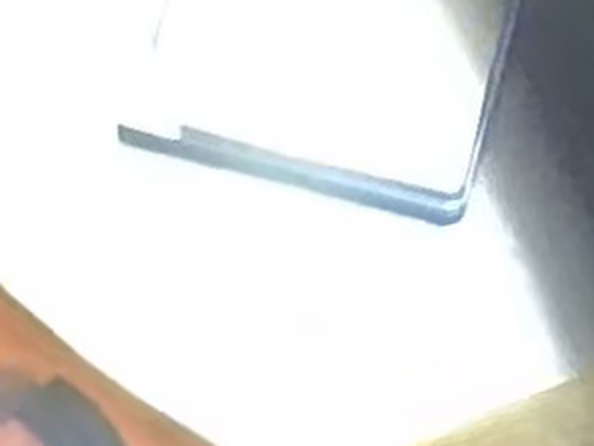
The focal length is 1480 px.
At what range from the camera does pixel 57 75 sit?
0.530 metres

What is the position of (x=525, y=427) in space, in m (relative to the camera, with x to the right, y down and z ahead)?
(0.071, 0.064, 0.463)

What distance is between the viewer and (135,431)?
357 millimetres

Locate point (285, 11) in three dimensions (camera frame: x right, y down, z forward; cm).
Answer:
(-0.4, -7.6, 53.2)

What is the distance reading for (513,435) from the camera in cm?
46.2

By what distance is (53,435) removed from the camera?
1.165 feet

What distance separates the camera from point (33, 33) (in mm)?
536

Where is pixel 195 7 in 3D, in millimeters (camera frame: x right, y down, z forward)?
(-37, -78, 531)

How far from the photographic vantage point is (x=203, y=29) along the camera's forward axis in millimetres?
530

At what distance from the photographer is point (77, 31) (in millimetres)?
533

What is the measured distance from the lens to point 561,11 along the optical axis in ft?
1.961

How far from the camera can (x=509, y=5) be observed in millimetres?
525
